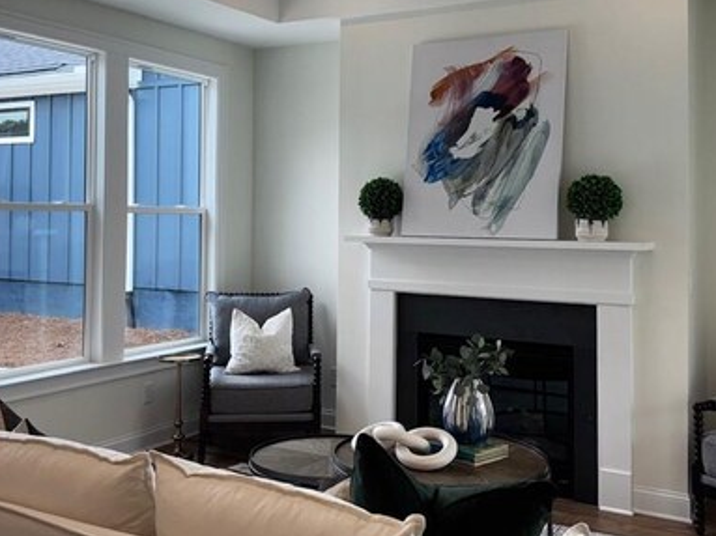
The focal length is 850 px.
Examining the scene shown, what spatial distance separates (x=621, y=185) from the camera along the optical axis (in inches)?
169

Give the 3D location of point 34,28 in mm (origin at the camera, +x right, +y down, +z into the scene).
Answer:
(-1699, -1256, 4432)

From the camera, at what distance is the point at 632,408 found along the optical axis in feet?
14.0

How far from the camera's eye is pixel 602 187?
4.16 m

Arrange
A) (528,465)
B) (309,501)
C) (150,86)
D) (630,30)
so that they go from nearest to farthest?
(309,501), (528,465), (630,30), (150,86)

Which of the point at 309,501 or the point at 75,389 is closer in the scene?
the point at 309,501

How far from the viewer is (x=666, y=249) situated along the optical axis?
165 inches

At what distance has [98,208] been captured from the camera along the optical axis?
4.93 m

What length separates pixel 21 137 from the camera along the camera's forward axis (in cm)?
455

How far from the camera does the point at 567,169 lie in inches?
174

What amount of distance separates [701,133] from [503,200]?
1086mm

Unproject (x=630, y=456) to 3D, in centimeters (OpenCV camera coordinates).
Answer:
(135, 94, 426)

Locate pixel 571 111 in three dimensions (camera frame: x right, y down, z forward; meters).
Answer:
(1.10, -0.81, 4.42)

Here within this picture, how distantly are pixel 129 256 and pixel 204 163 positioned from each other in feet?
2.99

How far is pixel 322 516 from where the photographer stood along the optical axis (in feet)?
5.17

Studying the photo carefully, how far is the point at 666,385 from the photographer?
166 inches

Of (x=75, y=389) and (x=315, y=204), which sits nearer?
(x=75, y=389)

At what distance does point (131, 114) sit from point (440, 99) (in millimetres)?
1899

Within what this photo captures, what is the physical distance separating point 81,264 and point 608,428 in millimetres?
3045

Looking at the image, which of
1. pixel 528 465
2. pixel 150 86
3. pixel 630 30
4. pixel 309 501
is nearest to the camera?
pixel 309 501

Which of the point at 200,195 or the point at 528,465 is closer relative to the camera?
the point at 528,465

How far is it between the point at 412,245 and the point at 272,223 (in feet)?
5.15

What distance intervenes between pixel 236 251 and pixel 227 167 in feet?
1.93
